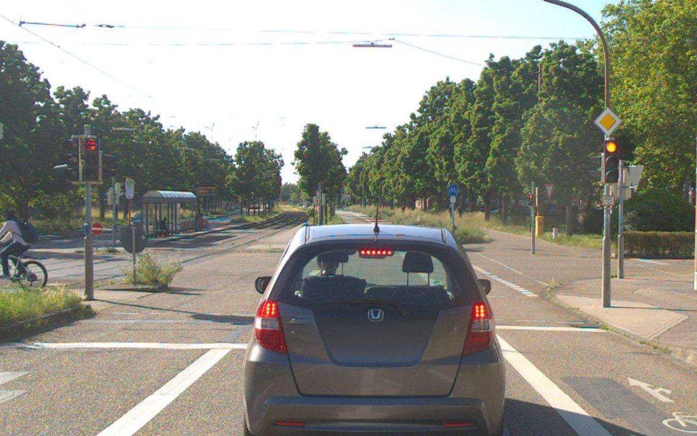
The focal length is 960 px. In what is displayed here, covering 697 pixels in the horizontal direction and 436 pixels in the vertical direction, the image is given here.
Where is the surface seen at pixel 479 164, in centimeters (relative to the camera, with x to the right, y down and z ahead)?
(1094, -424, 7909)

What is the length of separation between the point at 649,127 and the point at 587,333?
1692 inches

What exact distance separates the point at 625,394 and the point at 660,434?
1739 millimetres

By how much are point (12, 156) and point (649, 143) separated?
4353 cm

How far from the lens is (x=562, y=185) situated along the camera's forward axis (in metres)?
54.7

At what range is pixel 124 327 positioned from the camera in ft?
47.8

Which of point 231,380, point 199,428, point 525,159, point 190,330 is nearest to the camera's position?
point 199,428

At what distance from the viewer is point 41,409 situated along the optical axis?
812 cm

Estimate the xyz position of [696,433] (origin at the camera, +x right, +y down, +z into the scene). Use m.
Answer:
(2.66, 1.57, 7.15)

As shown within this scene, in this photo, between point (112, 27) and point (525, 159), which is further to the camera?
point (525, 159)

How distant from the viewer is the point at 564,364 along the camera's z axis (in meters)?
10.8

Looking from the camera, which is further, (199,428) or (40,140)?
(40,140)

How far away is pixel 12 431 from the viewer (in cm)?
717

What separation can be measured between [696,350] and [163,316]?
8680 mm

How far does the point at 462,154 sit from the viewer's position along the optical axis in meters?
76.3

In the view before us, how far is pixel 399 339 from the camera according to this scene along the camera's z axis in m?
5.76

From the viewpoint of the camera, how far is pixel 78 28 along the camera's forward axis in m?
21.6

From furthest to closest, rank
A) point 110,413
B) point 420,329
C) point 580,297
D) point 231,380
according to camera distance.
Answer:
point 580,297 > point 231,380 > point 110,413 > point 420,329

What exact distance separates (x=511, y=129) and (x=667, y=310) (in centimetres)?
4913

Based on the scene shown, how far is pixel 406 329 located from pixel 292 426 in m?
0.88

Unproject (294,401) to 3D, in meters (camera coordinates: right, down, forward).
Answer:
(-0.32, 1.04, 5.72)

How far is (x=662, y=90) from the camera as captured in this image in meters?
53.4
